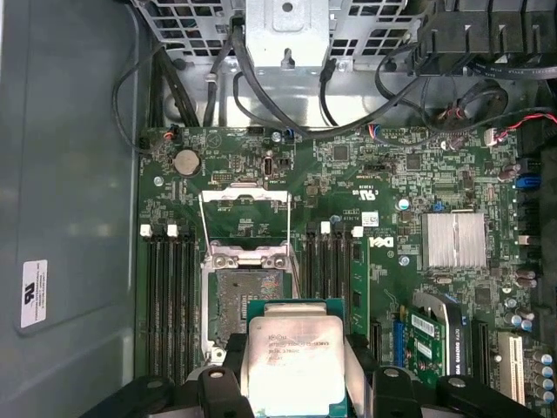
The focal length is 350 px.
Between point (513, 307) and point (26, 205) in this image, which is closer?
point (26, 205)

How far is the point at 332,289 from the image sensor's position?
0.27m

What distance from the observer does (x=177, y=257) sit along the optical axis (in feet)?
0.89

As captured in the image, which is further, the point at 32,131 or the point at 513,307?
the point at 513,307

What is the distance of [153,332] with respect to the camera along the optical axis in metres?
0.27

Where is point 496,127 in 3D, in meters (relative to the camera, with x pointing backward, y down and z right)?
(-0.275, -0.069, 0.177)

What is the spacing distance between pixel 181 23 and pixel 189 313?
21.4 centimetres

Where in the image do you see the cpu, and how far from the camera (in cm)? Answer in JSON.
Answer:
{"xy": [295, 344], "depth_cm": 15.6}

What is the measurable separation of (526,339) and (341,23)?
273 mm

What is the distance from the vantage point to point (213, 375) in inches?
4.24

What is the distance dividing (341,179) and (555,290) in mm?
172

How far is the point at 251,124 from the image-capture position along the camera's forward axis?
29.3cm

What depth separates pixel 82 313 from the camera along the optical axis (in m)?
0.20

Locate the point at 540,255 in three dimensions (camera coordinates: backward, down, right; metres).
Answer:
(-0.262, 0.033, 0.202)

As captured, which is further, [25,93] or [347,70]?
[347,70]

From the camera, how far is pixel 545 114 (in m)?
0.25

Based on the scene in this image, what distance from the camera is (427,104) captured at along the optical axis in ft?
0.92

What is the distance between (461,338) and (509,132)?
17.7 centimetres
